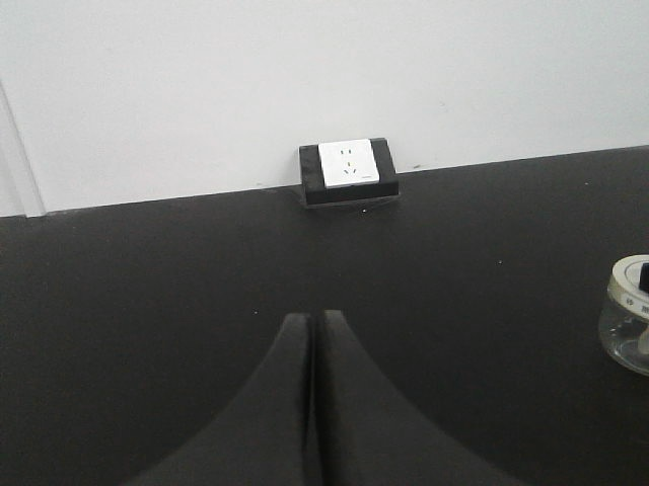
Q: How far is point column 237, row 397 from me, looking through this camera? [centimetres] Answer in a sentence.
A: As far as I can tell, point column 237, row 397 is 7.8 centimetres from the camera.
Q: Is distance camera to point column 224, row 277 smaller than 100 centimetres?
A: yes
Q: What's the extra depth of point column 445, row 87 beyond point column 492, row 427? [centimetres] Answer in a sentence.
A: The camera's distance to point column 445, row 87 is greater than its distance to point column 492, row 427 by 42.2 centimetres.
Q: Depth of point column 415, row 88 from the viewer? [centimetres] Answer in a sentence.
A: From the viewpoint of this photo, point column 415, row 88 is 80.1 centimetres away.
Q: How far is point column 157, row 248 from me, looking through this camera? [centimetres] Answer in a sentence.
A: Point column 157, row 248 appears at a camera distance of 68.4 centimetres.
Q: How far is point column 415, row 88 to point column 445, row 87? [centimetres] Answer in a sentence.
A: The vector from point column 415, row 88 to point column 445, row 87 has a length of 5.0 centimetres.
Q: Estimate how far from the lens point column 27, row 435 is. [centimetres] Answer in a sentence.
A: As far as I can tell, point column 27, row 435 is 41.1 centimetres from the camera.
